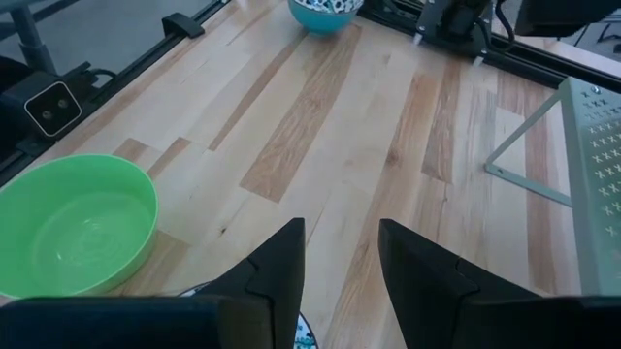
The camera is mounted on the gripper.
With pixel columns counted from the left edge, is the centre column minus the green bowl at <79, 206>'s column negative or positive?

Positive.

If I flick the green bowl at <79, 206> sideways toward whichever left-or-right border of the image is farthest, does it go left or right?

Right.

